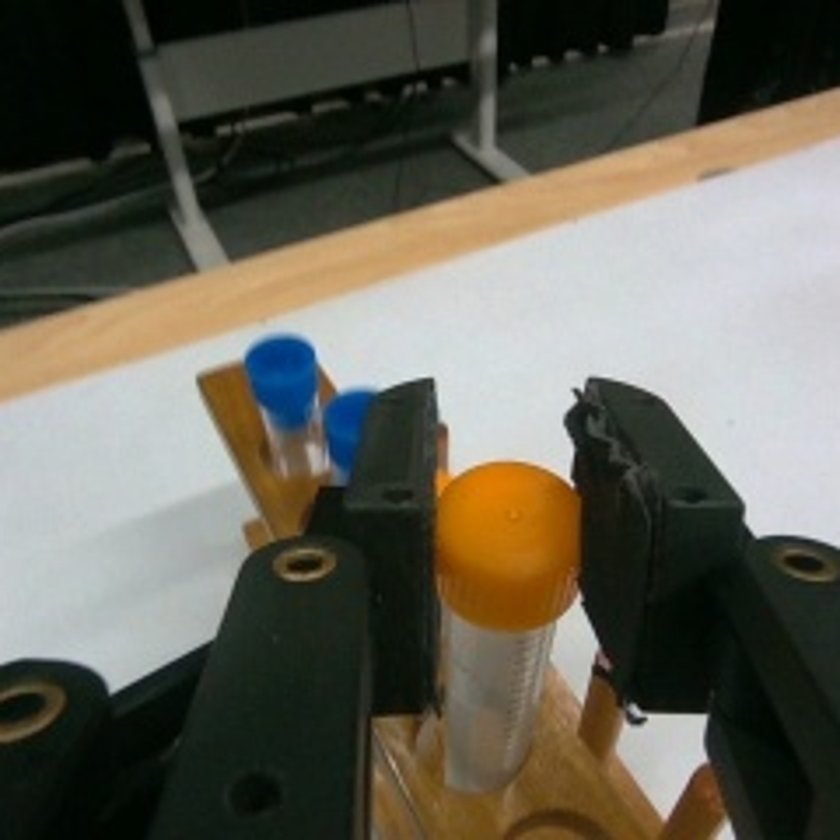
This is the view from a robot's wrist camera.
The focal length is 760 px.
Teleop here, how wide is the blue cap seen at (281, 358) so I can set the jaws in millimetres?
15 mm

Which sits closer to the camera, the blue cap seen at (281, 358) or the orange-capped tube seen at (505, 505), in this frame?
the orange-capped tube

